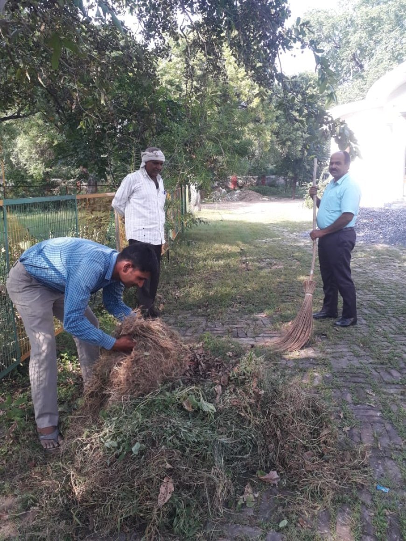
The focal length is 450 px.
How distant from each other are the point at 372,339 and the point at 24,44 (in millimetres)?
5072

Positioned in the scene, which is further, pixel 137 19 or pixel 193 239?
pixel 193 239

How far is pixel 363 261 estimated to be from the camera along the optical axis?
10000mm

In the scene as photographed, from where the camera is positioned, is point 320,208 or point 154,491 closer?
point 154,491

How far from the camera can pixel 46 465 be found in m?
3.04

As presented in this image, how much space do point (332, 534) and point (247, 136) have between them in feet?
36.0

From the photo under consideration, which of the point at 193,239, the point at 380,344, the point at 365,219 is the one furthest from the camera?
the point at 365,219

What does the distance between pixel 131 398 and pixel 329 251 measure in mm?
3666

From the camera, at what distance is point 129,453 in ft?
8.63

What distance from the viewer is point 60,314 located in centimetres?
354

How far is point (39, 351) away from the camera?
10.6ft

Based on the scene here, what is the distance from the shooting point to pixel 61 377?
4262 mm

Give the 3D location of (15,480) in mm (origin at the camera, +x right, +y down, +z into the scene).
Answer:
(-1206, 1350, 2924)

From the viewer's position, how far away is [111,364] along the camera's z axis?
309 centimetres

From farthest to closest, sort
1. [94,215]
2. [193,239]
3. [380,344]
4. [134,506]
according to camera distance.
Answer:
[193,239], [94,215], [380,344], [134,506]

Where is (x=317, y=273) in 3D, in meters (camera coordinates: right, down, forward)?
(2.20, 0.05, 8.74)

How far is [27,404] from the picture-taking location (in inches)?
150

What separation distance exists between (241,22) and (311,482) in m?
4.56

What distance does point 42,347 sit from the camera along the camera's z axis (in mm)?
3230

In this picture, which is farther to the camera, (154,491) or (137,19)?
(137,19)

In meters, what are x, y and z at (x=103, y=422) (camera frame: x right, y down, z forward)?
(-0.63, 0.96, 2.87)

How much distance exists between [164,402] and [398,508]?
58.8 inches

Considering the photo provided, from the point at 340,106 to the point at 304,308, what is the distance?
1859cm
